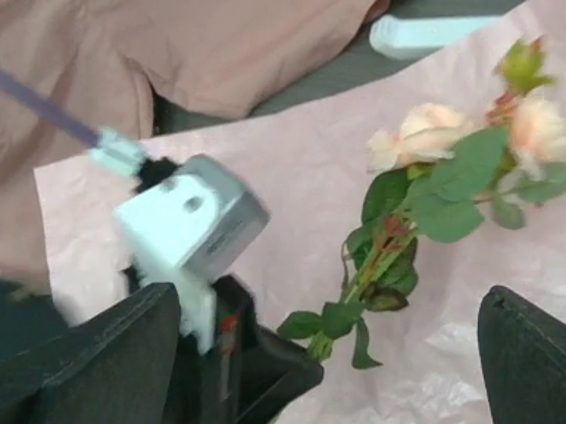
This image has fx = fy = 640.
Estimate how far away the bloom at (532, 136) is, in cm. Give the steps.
Actual size ~ 3.5 cm
Endpoints: (511, 150), (563, 117)
Size in pixels = sqrt((563 - 511)**2 + (150 - 117)**2) = 62 px
Distance from the camera = focal length * actual size / size in pixels = 640 * 3.5 / 62 = 36.1 cm
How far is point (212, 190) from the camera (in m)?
0.255
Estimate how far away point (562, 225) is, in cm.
46.5
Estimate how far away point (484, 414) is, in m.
0.432
